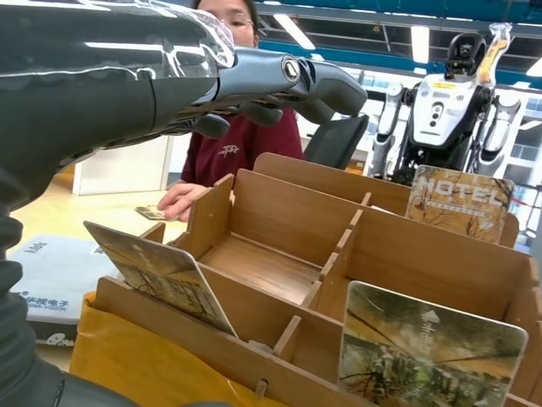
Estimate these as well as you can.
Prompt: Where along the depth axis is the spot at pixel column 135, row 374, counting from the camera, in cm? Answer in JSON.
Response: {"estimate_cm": 14.2}

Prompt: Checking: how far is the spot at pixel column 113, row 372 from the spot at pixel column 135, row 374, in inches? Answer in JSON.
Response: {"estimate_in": 0.4}

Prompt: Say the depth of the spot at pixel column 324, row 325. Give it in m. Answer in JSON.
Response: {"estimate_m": 0.132}

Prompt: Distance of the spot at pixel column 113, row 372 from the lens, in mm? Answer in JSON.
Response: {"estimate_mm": 146}

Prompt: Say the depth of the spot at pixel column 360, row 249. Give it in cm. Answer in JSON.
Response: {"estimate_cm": 20.4}

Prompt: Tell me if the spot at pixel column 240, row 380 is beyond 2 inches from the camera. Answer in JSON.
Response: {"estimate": true}

